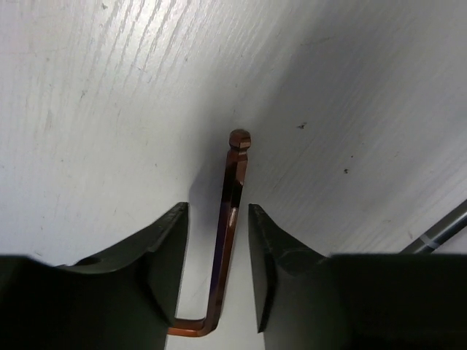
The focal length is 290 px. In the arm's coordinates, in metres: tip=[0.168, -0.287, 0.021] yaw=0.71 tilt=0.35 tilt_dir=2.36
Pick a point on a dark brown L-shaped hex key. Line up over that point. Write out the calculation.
Dark brown L-shaped hex key: pixel (201, 327)
Spot straight below the gripper: (218, 201)
Gap right in the image ≈ -0.015 m
Gap up in the image ≈ -0.120 m
Image right, in the arm's axes = (cos(yaw), sin(yaw)) = (cos(0.71), sin(0.71)) = (0.758, 0.652)
Image up, in the arm's axes = (-sin(yaw), cos(yaw)) = (-0.652, 0.758)
Move = gap right × image right + gap up × image up = -0.015 × (0.758, 0.652) + (-0.120) × (-0.652, 0.758) = (0.067, -0.101) m
New position = tip + move = (0.168, -0.287) + (0.067, -0.101) = (0.235, -0.388) m
Length of the move = √(0.067² + (-0.101)²) = 0.121 m
Lined up to begin with (within 0.02 m)? 0.121 ≥ 0.02, so no
